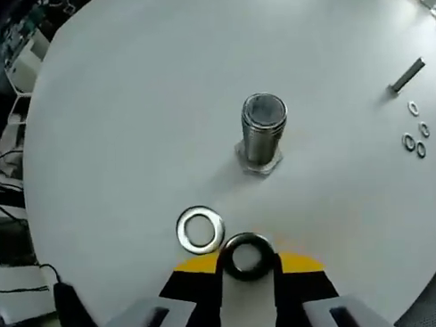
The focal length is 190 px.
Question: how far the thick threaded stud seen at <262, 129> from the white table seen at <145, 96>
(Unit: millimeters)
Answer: 146 millimeters

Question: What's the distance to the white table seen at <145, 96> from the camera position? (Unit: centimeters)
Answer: 17.3 centimeters

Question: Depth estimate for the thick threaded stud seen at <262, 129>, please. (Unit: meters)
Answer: 0.074 meters

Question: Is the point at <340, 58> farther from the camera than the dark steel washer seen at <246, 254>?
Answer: Yes

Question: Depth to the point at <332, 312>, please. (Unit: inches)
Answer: 1.6 inches

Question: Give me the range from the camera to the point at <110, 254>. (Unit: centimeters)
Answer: 14.0 centimeters

